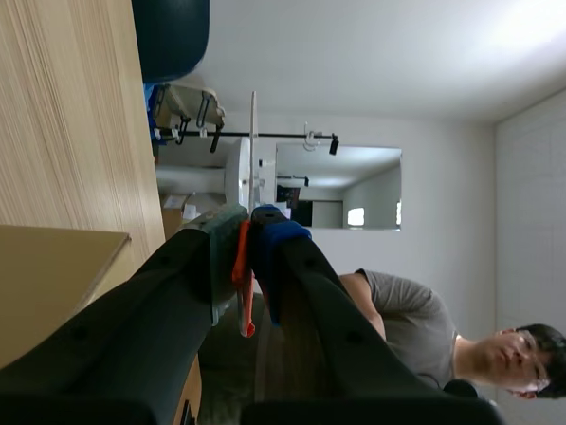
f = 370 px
(1) Which one is deeper in the image, the point at [562, 362] or the point at [415, 267]?
A) the point at [415, 267]
B) the point at [562, 362]
Solution: A
(2) Which sits in front relative to the camera, the point at [243, 173] or the point at [371, 2]?
A) the point at [371, 2]
B) the point at [243, 173]
Solution: A
(3) what is distance between the point at [371, 2] and the point at [562, 362]
A) 2.6 m
B) 1.3 m
Solution: B
